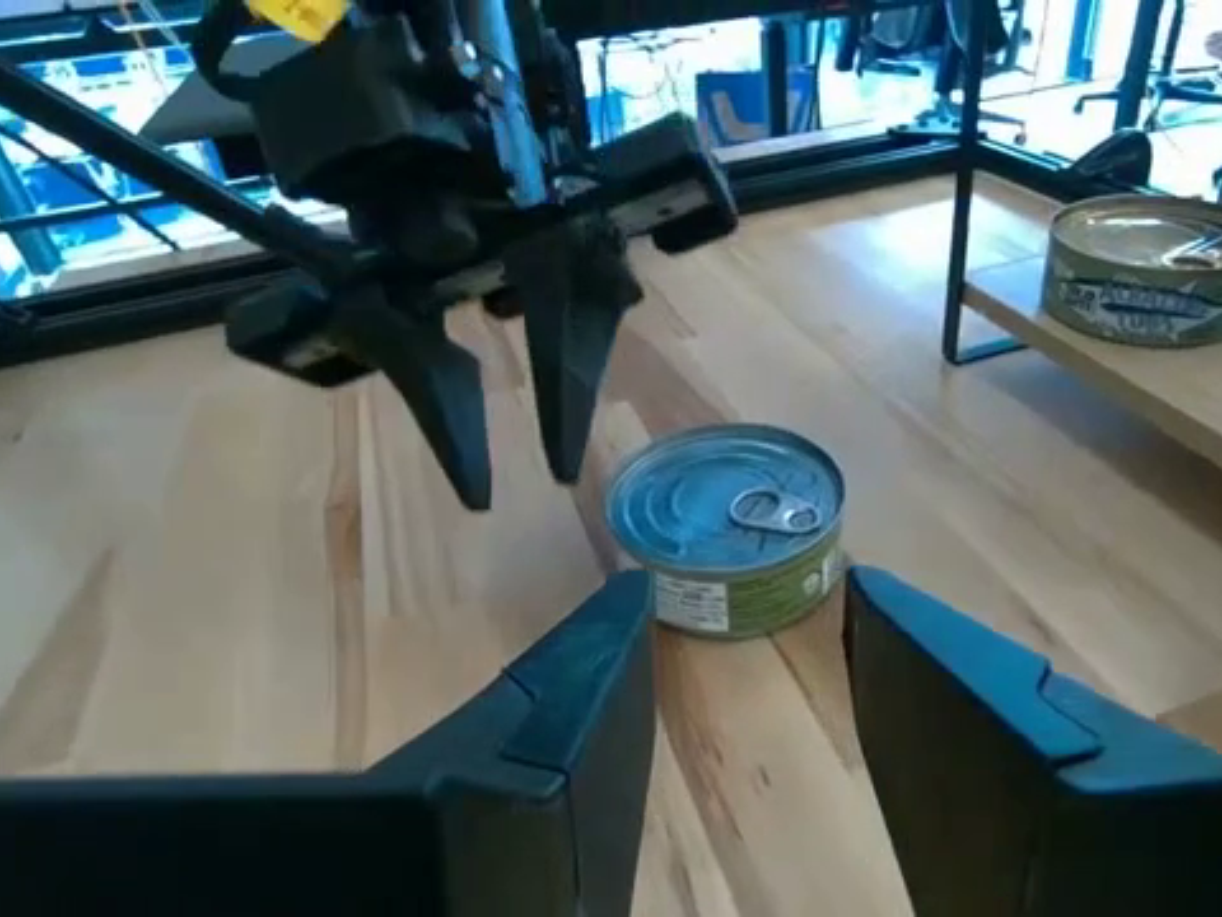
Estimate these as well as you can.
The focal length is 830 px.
### Find the true width of the green-labelled tuna tin at (x=726, y=495). No need to be exact.
0.08 meters.

